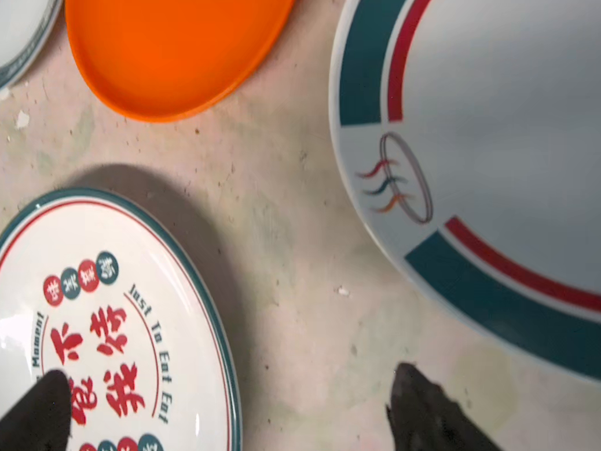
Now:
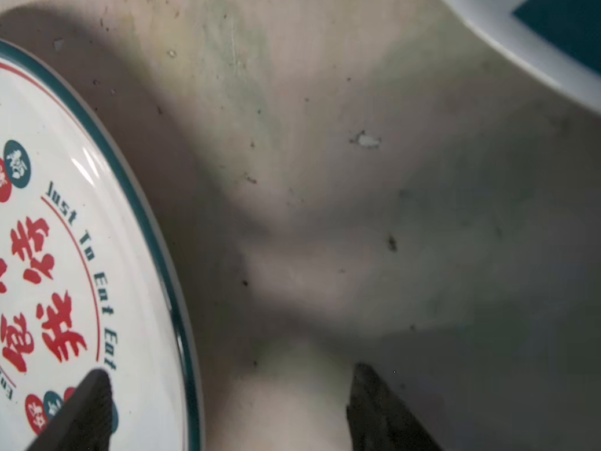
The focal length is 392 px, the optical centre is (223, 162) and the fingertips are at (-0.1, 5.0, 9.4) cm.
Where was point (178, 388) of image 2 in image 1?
[222, 438]
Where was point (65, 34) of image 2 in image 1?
[156, 189]
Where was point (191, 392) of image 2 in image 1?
[234, 441]
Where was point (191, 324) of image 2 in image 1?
[240, 394]
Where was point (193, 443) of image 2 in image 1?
out of view
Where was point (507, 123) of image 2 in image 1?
[409, 296]
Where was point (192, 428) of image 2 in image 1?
out of view
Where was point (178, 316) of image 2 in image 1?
[229, 384]
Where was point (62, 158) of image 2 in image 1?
[150, 270]
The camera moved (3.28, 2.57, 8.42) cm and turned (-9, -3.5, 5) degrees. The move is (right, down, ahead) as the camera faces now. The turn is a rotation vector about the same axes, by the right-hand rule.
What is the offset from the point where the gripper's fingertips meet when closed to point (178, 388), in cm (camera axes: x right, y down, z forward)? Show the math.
In image 1: (222, 438)
Lens distortion: small
With the camera's turn undone = (222, 438) rotated by (9, 3.5, -5) degrees = (264, 353)
Disparity in x = 264 − 178 = 86 px
Pixels from centre = 264 − 223 = 41 px
Depth = (focal length × move right − pixels from centre × move ahead) / disparity = (392 × 3.28 − 41 × 8.42) / 86 = (1285.76 − 345.22) / 86 = 940.54 / 86 = 10.9 cm
Right of the camera ≈ -1.3 cm
Down from the camera ≈ 5.8 cm
From the fingertips = (right, down, depth) − fingertips = (-1.3, 5.8, 10.9) − (-0.1, 5.0, 9.4) = (-1.2, 0.8, 1.5) cm
Would the fingertips close on that exact spot? maybe
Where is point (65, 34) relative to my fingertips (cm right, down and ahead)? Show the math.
In image 1: (156, 189)
Lens distortion: small
With the camera's turn undone = (156, 189) rotated by (9, 3.5, -5) degrees = (180, 132)
Disparity in x = 180 − 65 = 115 px
Pixels from centre = 180 − 223 = -43 px
Depth = (focal length × move right − pixels from centre × move ahead) / disparity = (392 × 3.28 − (-43) × 8.42) / 115 = (1285.76 − (-362.06)) / 115 = 1647.82 / 115 = 14.3 cm
Right of the camera ≈ -5.8 cm
Down from the camera ≈ -4.4 cm
From the fingertips = (right, down, depth) − fingertips = (-5.8, -4.4, 14.3) − (-0.1, 5.0, 9.4) = (-5.7, -9.4, 4.9) cm
Would the fingertips close on that exact spot? no
